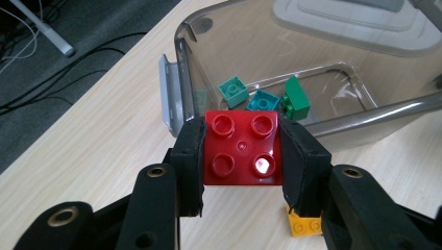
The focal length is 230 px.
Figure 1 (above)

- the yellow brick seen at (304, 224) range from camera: 0.229 m
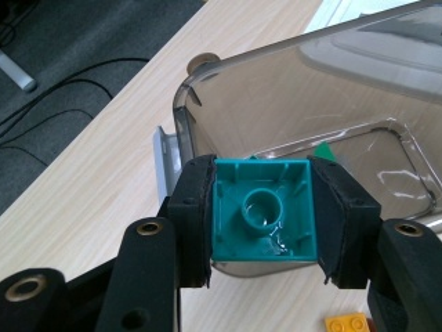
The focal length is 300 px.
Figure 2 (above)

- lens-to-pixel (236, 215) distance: 0.102 m
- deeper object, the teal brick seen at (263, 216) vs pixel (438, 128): pixel (438, 128)
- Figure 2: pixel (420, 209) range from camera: 0.274 m
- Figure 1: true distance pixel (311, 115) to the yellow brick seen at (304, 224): 0.137 m
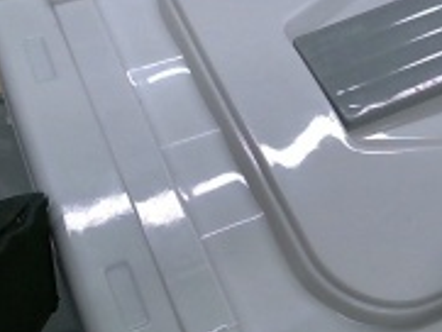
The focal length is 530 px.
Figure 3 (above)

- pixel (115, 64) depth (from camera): 0.118 m
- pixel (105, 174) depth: 0.100 m
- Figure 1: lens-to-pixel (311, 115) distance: 0.298 m
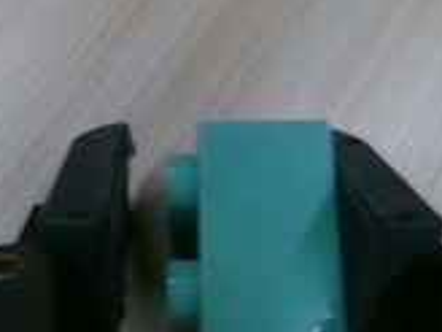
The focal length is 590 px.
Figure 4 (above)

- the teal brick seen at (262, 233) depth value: 0.081 m
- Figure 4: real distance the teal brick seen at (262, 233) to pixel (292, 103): 0.046 m
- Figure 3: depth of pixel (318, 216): 0.105 m
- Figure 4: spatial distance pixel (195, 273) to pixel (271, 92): 0.053 m
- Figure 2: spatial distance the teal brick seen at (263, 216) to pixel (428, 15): 0.229 m
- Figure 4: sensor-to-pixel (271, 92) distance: 0.121 m
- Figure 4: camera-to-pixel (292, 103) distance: 0.121 m
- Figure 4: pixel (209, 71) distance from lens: 0.121 m
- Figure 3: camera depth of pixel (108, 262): 0.091 m
